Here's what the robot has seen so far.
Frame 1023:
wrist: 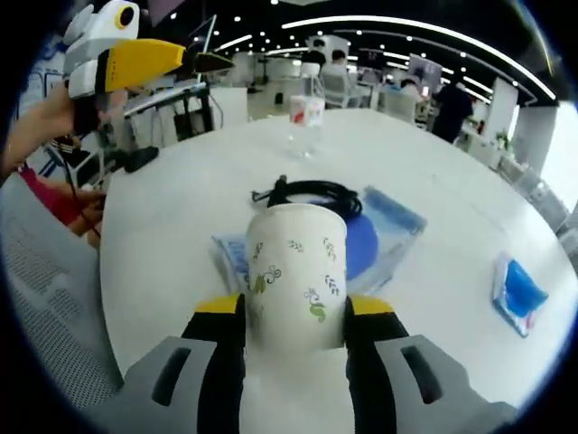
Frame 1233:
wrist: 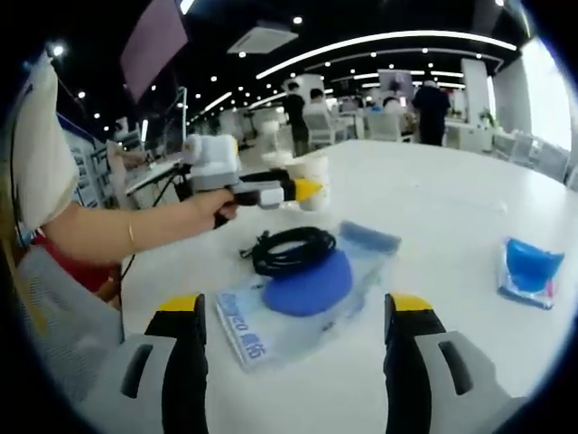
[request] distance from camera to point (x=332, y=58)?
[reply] Estimated at 3898 millimeters.
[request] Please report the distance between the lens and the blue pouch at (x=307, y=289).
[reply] 193 millimeters, roughly.
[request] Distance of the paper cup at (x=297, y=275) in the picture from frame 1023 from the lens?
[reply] Close to 88 millimeters.
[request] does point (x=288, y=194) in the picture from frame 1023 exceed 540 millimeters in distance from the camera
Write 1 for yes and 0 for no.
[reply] 0
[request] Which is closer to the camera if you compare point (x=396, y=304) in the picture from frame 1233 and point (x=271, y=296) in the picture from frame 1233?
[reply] Point (x=396, y=304) in the picture from frame 1233 is closer to the camera.
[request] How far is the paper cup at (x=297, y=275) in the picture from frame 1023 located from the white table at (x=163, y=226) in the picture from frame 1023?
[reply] My estimate is 202 millimeters.
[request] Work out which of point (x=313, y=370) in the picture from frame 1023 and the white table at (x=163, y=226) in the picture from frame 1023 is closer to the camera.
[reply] Looks like point (x=313, y=370) in the picture from frame 1023.
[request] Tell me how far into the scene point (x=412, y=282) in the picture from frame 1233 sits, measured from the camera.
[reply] Close to 175 millimeters.
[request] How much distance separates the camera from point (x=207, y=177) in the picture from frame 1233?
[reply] That's 222 millimeters.
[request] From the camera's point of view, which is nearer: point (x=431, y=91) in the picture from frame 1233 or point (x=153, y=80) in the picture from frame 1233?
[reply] Should be point (x=153, y=80) in the picture from frame 1233.
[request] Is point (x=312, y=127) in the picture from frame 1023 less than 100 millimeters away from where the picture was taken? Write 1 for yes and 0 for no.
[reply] 0
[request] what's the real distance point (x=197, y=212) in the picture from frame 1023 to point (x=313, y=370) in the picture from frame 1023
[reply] About 217 millimeters.
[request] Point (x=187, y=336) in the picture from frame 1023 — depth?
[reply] The camera is 64 millimeters from point (x=187, y=336) in the picture from frame 1023.
